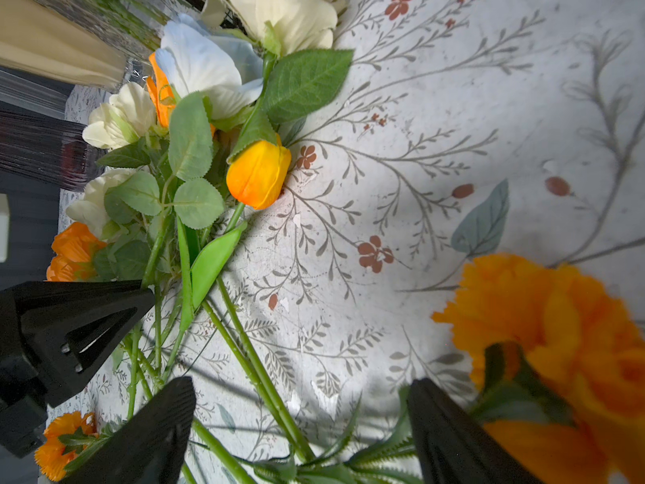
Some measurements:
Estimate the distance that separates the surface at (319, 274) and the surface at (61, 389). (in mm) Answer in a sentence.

Measured in 3D, the distance from the surface at (319, 274) to the surface at (61, 389) is 188mm.

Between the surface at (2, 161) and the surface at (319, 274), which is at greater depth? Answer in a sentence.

Of the surface at (2, 161) and the surface at (319, 274), the camera is farther from the surface at (2, 161).

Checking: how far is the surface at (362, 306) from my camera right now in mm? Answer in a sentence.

The surface at (362, 306) appears at a camera distance of 152mm.

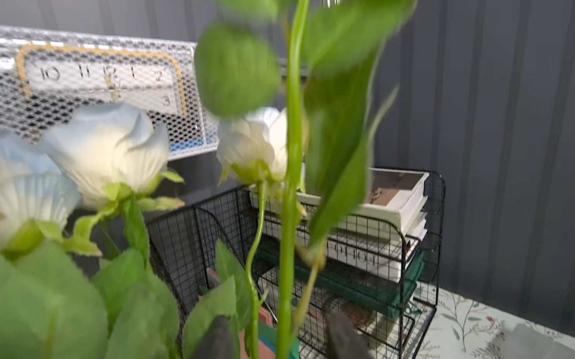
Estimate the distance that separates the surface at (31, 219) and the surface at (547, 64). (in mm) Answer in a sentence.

Measured in 3D, the distance from the surface at (31, 219) to the surface at (547, 64) is 598mm.

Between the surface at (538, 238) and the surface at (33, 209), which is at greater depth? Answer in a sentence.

Of the surface at (538, 238) and the surface at (33, 209), the camera is farther from the surface at (538, 238).

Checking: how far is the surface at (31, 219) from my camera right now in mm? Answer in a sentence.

The surface at (31, 219) appears at a camera distance of 107mm.

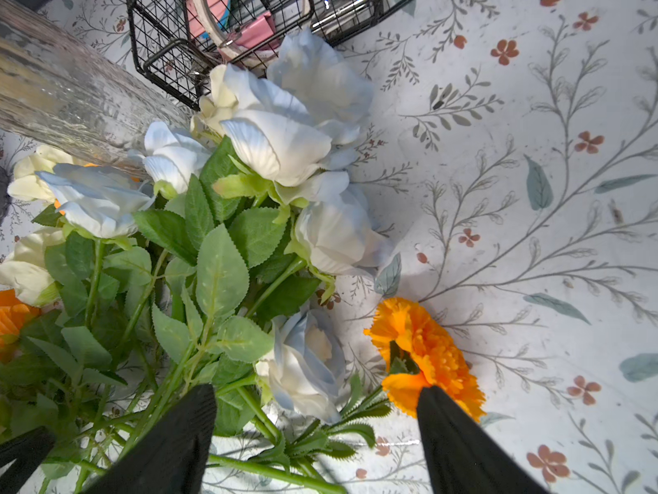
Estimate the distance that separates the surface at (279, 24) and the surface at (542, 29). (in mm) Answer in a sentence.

Measured in 3D, the distance from the surface at (279, 24) to the surface at (542, 29) is 209mm.

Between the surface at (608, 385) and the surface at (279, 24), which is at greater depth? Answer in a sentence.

Of the surface at (608, 385) and the surface at (279, 24), the camera is farther from the surface at (279, 24).

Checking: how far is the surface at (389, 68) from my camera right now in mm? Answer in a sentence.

The surface at (389, 68) appears at a camera distance of 223mm.

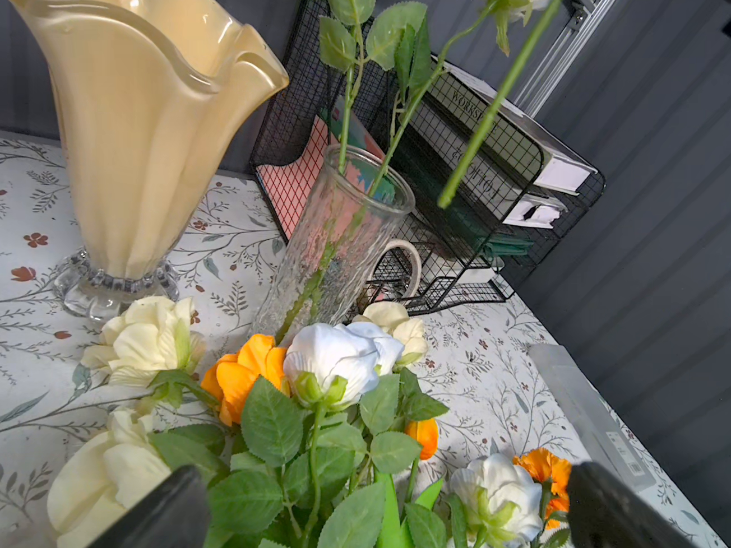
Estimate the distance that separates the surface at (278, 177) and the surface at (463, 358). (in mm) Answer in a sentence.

Measured in 3D, the distance from the surface at (278, 177) to the surface at (463, 358) is 348mm.

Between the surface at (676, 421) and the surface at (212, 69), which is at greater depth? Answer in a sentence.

Of the surface at (676, 421) and the surface at (212, 69), the camera is farther from the surface at (676, 421).

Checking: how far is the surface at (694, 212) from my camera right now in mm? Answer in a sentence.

The surface at (694, 212) appears at a camera distance of 538mm.

